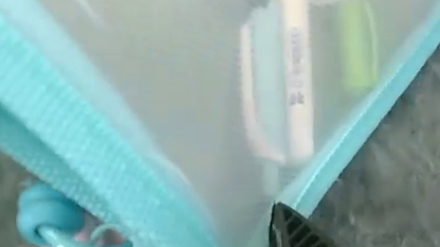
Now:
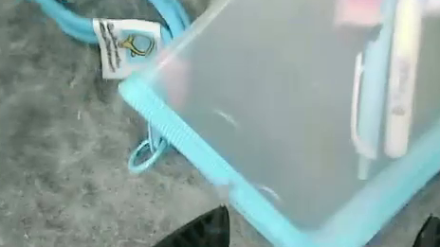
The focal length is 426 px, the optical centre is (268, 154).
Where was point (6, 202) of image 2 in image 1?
out of view
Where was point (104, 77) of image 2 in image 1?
hidden
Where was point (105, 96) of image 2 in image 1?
hidden
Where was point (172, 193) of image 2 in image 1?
out of view
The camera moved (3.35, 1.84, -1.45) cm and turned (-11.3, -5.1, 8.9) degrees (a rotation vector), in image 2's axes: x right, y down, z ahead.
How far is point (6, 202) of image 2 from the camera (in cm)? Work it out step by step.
In image 1: out of view, so can't triangulate
Estimated depth ≈ 20.7 cm
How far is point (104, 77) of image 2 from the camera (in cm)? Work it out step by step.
In image 1: hidden, so can't triangulate
Estimated depth ≈ 20.3 cm
